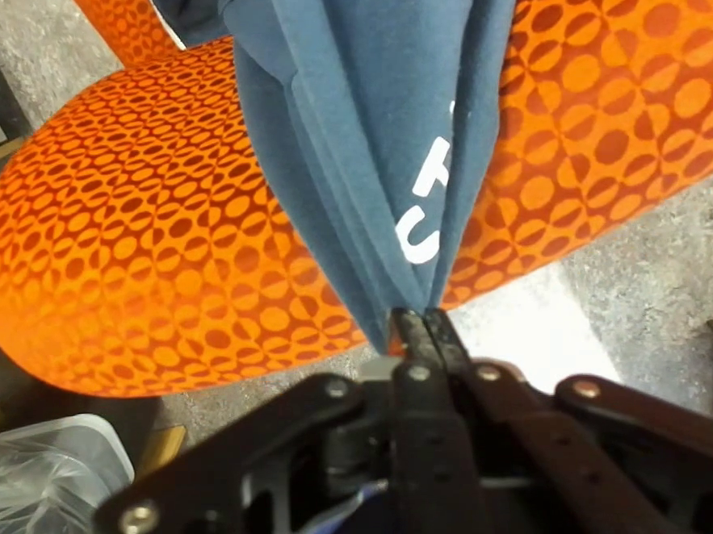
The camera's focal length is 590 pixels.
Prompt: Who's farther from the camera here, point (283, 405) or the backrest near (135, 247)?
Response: The backrest near (135, 247)

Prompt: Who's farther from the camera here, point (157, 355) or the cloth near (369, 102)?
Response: Point (157, 355)

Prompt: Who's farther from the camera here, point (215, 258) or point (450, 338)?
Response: Point (215, 258)

